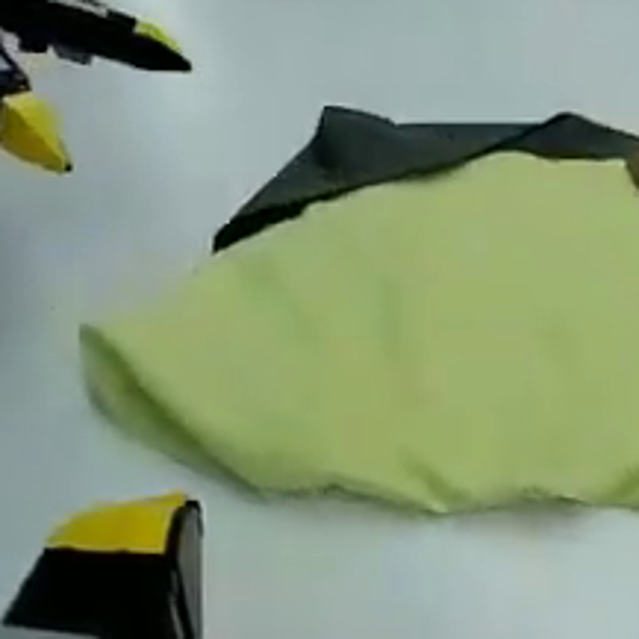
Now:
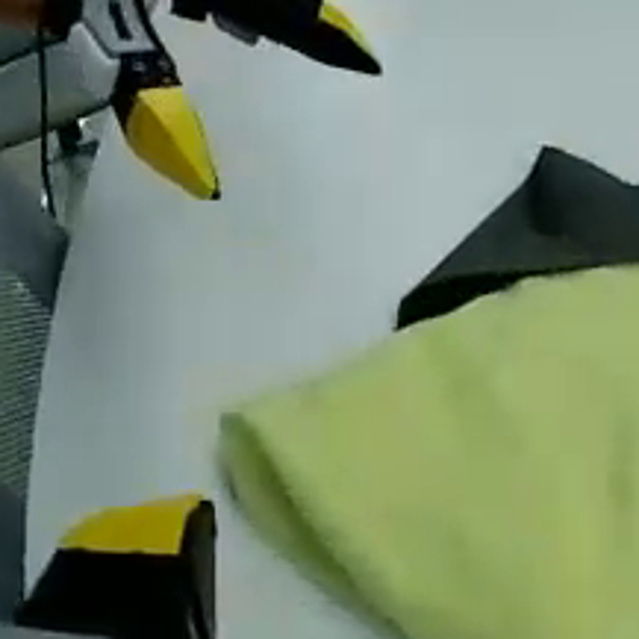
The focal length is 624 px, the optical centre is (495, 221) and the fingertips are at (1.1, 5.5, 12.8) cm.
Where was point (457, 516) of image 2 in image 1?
[277, 385]
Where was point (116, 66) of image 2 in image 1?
out of view
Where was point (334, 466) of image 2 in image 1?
[175, 360]
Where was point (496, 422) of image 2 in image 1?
[301, 312]
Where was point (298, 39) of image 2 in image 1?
[121, 53]
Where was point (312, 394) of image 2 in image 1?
[152, 306]
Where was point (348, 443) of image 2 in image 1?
[179, 332]
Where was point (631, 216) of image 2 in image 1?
[403, 146]
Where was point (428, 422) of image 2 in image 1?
[240, 310]
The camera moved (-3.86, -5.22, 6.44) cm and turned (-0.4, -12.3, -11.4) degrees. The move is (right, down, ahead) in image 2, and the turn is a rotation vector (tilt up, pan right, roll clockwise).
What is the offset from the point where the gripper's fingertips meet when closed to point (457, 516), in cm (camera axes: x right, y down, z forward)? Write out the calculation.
Match in image 1: (277, 385)
Lens distortion: too large to triangulate
Depth by eye ≈ 18.8 cm
Right of the camera ≈ -1.2 cm
Down from the camera ≈ 9.7 cm
Offset = (right, down, depth) − fingertips = (-1.2, 9.7, 18.8) − (1.1, 5.5, 12.8) = (-2.3, 4.2, 6.0) cm
If I closed now, would that point be between the fingertips? no
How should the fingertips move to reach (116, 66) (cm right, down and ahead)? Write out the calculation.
Match in image 1: out of view, so can't triangulate
Depth by eye ≈ 20.6 cm
Right of the camera ≈ -14.8 cm
Down from the camera ≈ -6.1 cm
Offset = (right, down, depth) − fingertips = (-14.8, -6.1, 20.6) − (1.1, 5.5, 12.8) = (-15.9, -11.6, 7.8) cm
If I closed now, would that point be between the fingertips? no
